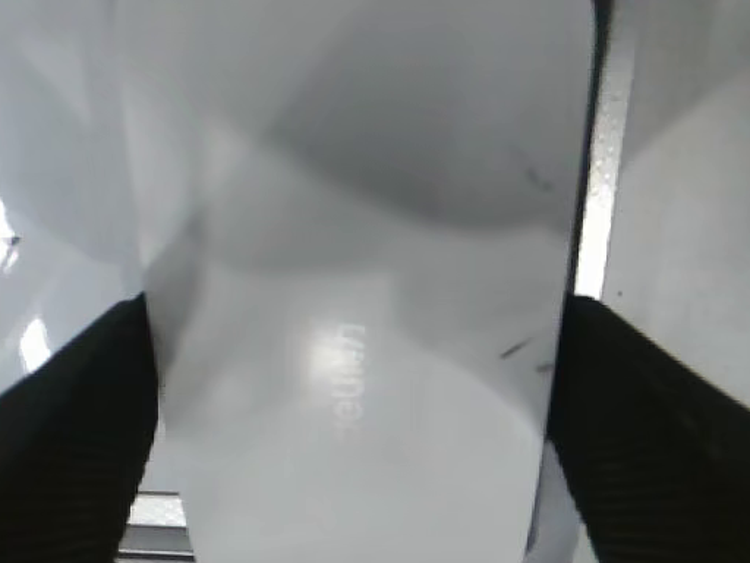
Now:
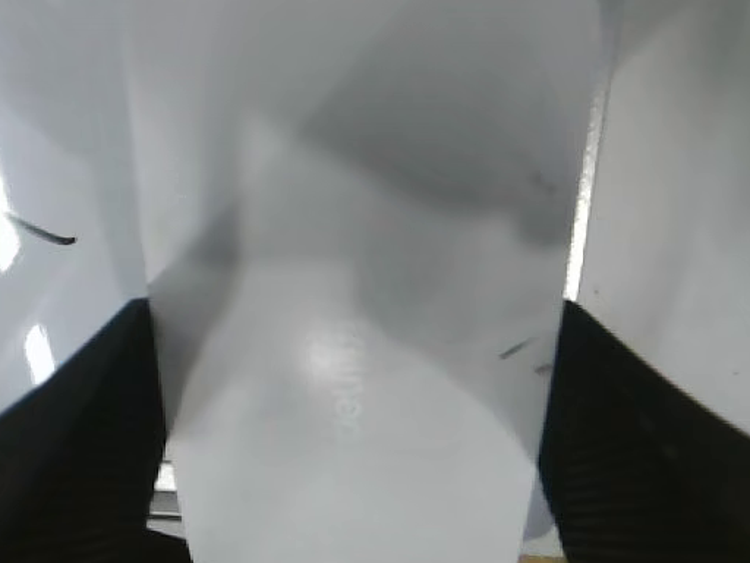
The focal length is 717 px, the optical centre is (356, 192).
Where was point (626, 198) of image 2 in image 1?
[653, 184]
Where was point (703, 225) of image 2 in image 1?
[743, 213]
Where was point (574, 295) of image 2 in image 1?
[594, 297]
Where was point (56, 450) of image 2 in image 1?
on the gripper
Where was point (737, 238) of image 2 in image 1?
out of view
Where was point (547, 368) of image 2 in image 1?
on the gripper
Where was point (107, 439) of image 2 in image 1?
on the gripper
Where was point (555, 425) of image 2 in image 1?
on the gripper
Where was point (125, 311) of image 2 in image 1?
on the gripper
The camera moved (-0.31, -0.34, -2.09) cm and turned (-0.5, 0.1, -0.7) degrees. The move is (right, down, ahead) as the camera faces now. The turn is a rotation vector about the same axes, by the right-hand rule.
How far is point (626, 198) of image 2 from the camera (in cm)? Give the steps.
In image 1: (653, 184)
Lens distortion: small
With the camera's turn undone = (653, 184) rotated by (0.5, -0.1, 0.7) degrees = (652, 181)
Shift in x = 652 − 626 = 26 px
Pixels from centre = 652 − 356 = 296 px
Depth = (focal length × move right − pixels from centre × move ahead) ÷ shift = (717 × (-0.31) − 296 × (-2.09)) ÷ 26 = (-222.27 − (-618.64)) ÷ 26 = 396.37 ÷ 26 = 15.2 cm
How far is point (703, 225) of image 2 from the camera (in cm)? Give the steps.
In image 1: (743, 213)
Lens distortion: small
With the camera's turn undone = (743, 213) rotated by (0.5, -0.1, 0.7) degrees = (741, 211)
Shift in x = 741 − 703 = 38 px
Pixels from centre = 741 − 356 = 385 px
Depth = (focal length × move right − pixels from centre × move ahead) ÷ shift = (717 × (-0.31) − 385 × (-2.09)) ÷ 38 = (-222.27 − (-804.65)) ÷ 38 = 582.38 ÷ 38 = 15.3 cm
